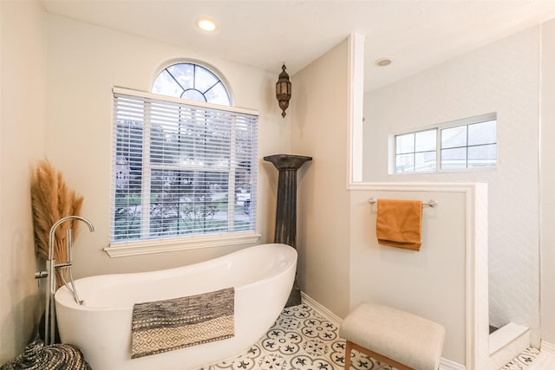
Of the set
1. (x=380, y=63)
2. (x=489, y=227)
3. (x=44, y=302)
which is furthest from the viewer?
(x=380, y=63)

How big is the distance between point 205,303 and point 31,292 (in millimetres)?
1238

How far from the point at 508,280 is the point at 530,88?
1.60 metres

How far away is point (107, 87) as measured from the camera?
2057 mm

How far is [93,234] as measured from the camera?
2016 mm

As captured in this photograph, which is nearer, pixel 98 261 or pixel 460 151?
pixel 98 261

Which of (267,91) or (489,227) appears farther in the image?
(267,91)

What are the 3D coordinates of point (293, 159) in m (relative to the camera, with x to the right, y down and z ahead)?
(0.16, -0.26, 2.43)

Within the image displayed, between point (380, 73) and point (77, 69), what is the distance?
9.84 ft

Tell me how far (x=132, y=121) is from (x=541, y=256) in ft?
11.7

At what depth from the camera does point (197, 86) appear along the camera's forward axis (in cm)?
252

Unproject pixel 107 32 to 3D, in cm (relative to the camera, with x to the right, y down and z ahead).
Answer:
(-145, -131, 207)

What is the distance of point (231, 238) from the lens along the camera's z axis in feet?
8.53

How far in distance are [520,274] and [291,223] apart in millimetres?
1960

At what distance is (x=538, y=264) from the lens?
6.25 feet

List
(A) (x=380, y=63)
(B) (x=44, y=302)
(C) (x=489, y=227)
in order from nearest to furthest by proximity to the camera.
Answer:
(B) (x=44, y=302)
(C) (x=489, y=227)
(A) (x=380, y=63)

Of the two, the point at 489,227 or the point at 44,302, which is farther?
the point at 489,227

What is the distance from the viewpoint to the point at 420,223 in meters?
1.64

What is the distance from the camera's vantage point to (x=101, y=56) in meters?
2.04

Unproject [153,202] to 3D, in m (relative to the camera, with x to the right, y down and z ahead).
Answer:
(-1.17, 0.16, 2.28)

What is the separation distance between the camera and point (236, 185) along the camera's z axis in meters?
2.67

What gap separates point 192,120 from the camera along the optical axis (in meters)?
2.42

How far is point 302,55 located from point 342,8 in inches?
27.8
